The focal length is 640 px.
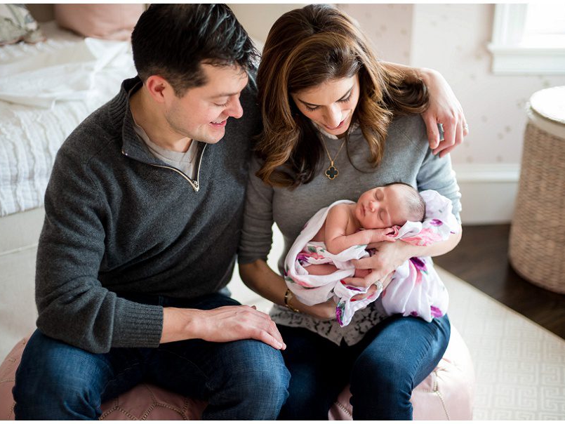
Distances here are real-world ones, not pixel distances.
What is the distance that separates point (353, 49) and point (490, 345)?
1.34 meters

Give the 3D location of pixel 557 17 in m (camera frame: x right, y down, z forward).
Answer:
(1.22, -0.86, 2.86)

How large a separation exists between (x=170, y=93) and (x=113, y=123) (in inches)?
6.5

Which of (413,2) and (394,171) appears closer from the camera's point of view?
(394,171)

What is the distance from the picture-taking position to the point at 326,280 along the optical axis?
1.49 m

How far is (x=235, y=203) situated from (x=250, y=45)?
41cm

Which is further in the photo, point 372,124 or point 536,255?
point 536,255

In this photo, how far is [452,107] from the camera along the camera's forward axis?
154 centimetres

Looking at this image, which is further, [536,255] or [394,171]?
[536,255]

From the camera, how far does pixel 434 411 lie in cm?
150

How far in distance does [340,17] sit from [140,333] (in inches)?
31.9

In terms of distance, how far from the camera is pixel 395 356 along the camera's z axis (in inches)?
54.7

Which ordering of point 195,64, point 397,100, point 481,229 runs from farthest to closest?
point 481,229 > point 397,100 > point 195,64

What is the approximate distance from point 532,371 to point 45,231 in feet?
5.34

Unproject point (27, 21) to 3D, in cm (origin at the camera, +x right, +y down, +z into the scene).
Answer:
(-100, -75, 250)

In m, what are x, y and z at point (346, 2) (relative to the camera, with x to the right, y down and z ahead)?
(0.26, -0.86, 2.65)

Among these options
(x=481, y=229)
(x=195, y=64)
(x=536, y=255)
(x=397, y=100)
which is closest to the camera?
(x=195, y=64)

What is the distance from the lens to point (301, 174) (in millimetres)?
1560

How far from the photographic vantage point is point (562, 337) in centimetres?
230

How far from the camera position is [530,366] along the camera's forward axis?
217 cm

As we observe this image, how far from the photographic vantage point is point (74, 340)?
1344mm

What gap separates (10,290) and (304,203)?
3.34ft

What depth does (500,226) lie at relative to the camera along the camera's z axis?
3.05 meters
